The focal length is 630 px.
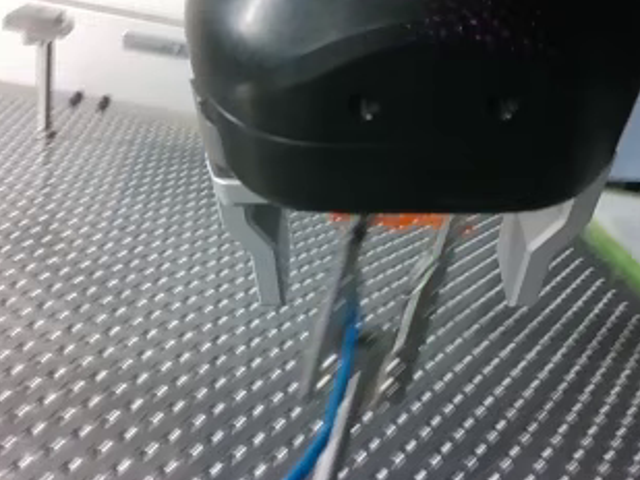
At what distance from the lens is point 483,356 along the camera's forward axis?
1.348 ft

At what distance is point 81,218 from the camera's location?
1.577 ft

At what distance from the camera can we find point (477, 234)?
603mm

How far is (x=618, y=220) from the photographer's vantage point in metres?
0.749

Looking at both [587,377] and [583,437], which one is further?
[587,377]

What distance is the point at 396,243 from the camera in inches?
21.66

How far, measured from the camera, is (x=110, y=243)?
45.3 centimetres

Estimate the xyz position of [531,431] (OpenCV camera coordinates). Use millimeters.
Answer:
(121, 110, 352)

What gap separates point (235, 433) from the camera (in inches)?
12.11

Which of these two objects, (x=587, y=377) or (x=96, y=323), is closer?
(x=96, y=323)

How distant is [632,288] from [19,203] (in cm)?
52.1

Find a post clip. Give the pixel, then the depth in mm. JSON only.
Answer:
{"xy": [415, 313], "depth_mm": 172}

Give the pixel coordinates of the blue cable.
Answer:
[342, 375]

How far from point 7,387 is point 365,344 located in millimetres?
212

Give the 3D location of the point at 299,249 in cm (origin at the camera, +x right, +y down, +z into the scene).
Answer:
(-1.6, 0.7, 50.1)

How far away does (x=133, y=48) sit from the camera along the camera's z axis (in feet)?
3.789

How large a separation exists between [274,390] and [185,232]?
0.620ft

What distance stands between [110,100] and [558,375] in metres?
0.584

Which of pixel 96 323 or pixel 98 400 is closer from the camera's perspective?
pixel 98 400
